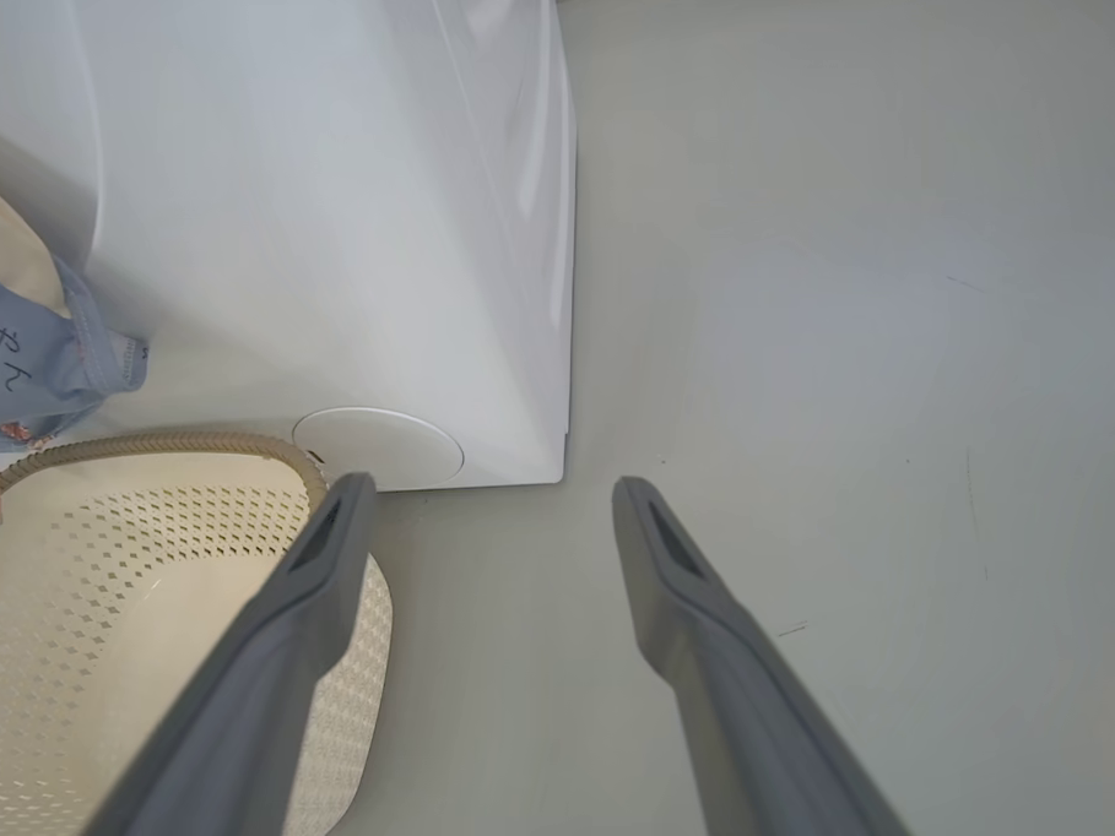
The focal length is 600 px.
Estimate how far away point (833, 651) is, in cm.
32.0
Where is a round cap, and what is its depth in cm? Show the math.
Pixel: (377, 446)
Edges: (293, 427), (461, 469)
Span in the image = √((461 − 293)² + (469 − 427)²) = 173 px
Real span ≈ 11.0 cm
Distance from the camera = focal length × real span / span in the image = 600 × 11.0 / 173 = 38.2 cm
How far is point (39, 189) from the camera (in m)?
0.249
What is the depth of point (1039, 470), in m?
0.336
